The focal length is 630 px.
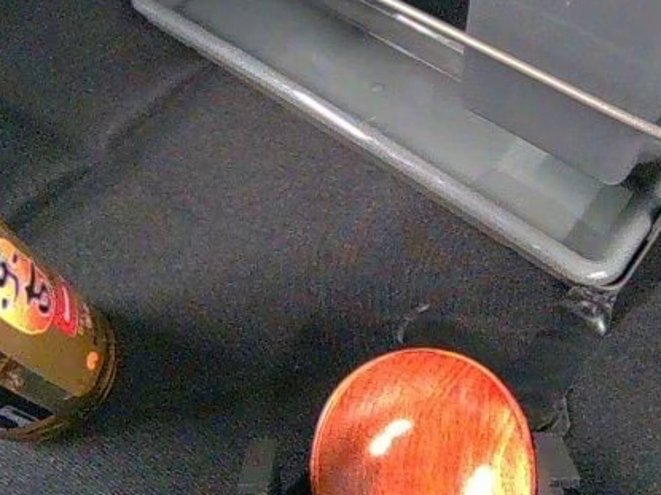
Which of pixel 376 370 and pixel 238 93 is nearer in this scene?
pixel 376 370

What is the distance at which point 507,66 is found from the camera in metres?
0.17

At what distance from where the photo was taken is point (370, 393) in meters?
0.18

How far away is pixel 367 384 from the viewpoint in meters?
0.18

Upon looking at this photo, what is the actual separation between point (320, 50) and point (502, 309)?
13.5cm

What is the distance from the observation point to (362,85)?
25.7 centimetres

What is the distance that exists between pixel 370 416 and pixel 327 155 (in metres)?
0.11

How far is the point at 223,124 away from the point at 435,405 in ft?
0.48

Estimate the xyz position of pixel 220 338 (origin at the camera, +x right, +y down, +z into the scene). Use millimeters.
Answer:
(-37, 31, 216)

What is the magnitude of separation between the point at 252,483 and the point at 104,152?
0.545 feet

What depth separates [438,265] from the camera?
0.22 meters

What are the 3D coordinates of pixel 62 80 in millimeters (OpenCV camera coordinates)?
(-119, -75, 281)

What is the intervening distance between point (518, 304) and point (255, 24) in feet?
0.55

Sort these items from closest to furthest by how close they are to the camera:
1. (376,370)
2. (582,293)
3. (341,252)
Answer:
(376,370) < (582,293) < (341,252)

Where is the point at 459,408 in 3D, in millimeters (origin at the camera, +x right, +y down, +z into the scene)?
(37, 46, 179)

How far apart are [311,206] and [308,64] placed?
2.65 inches

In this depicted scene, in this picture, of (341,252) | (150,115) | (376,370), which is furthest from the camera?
(150,115)

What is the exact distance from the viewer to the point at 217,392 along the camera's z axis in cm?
20.7

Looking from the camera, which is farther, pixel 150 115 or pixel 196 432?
pixel 150 115

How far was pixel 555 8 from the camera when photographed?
0.15m

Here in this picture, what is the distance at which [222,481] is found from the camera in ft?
0.64

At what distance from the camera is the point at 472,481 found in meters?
0.17

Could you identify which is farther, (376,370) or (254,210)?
(254,210)
